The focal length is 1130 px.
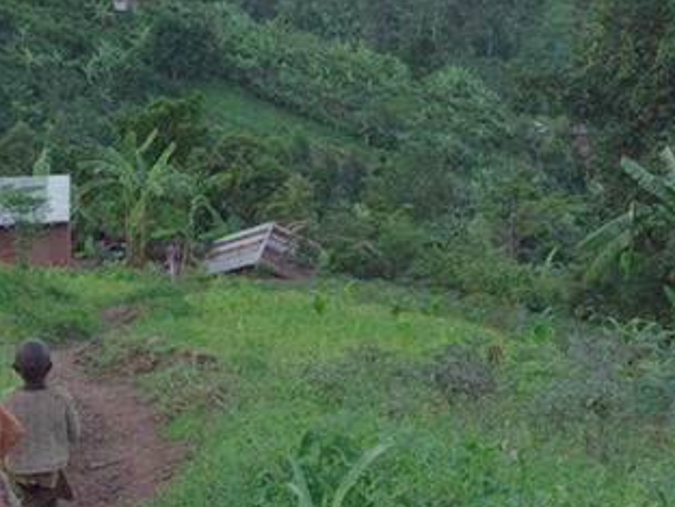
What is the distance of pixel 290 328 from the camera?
11363 millimetres

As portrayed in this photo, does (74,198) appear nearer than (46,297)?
No

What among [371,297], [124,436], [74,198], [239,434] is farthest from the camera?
[74,198]

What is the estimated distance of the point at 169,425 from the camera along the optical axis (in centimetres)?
735

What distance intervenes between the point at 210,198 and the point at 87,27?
66.1 feet

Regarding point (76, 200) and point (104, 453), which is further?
point (76, 200)

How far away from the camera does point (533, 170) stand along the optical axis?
45907 mm

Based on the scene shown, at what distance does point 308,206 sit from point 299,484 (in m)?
22.8

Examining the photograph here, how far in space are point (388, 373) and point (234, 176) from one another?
2035cm

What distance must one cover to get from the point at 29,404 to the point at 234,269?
1702cm

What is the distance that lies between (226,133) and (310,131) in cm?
1226

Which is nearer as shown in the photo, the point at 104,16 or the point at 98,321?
the point at 98,321

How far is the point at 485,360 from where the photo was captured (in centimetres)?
769

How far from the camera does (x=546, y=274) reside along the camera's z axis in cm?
2273

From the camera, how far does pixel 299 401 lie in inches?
270

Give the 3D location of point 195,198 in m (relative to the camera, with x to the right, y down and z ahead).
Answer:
(-2.42, -0.94, 19.20)

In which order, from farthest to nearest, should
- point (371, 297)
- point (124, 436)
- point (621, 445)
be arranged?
point (371, 297)
point (124, 436)
point (621, 445)

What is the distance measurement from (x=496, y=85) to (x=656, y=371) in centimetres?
5215

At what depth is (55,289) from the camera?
12.9 metres

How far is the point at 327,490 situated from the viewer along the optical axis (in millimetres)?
4455

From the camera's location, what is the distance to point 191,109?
87.8ft

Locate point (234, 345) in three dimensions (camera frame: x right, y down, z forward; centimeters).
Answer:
(-92, 82, 1007)

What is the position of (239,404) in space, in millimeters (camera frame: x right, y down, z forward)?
(-632, 958, 7236)
